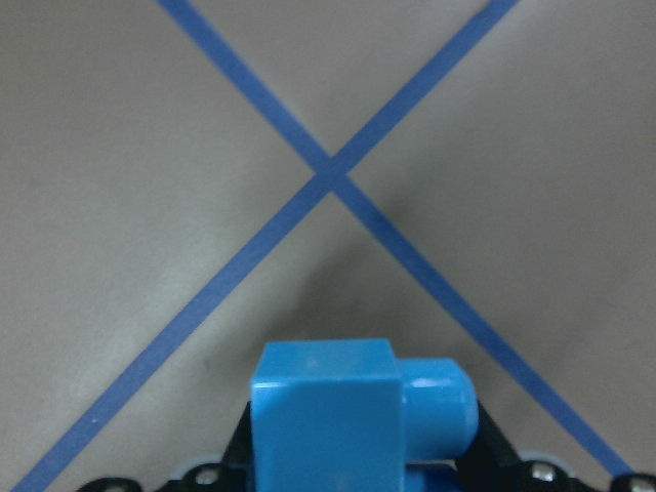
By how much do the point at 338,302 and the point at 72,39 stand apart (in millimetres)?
159

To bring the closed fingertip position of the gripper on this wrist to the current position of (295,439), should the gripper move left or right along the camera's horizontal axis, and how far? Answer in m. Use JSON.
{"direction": "left", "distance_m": 0.021}

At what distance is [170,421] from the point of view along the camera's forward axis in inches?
8.14

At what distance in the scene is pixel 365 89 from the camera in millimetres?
216

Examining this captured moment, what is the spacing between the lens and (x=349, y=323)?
0.717ft

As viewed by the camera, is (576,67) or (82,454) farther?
(576,67)

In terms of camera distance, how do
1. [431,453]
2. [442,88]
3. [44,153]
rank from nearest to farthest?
[431,453]
[44,153]
[442,88]

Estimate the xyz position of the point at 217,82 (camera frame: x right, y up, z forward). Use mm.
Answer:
(-49, 72, 206)

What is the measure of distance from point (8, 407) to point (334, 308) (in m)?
0.14

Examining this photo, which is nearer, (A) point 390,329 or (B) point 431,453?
(B) point 431,453

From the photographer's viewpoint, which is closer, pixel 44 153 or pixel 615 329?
pixel 44 153

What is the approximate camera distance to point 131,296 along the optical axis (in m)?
0.20

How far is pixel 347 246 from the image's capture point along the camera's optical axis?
217 mm

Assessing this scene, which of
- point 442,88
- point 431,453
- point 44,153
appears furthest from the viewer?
point 442,88

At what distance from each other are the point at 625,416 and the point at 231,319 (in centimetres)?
20.4

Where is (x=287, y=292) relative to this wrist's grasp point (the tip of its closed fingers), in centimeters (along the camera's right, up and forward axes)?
(-3.2, 3.7, 5.3)

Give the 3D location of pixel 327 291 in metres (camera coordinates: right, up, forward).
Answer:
(-0.001, -0.020, 0.216)

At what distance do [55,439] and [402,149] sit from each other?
197 millimetres

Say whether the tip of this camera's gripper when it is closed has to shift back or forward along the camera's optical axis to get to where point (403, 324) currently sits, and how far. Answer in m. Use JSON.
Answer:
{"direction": "forward", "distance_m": 0.062}

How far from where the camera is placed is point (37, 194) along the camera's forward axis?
7.73 inches

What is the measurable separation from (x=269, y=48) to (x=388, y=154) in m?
0.07

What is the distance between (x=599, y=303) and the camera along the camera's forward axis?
236 millimetres

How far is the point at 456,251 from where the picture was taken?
224 mm

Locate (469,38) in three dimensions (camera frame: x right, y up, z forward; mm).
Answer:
(65, 98, 222)

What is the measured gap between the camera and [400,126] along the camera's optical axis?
0.717ft

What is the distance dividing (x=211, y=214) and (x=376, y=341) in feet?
0.33

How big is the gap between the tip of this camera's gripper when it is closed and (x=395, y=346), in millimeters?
65
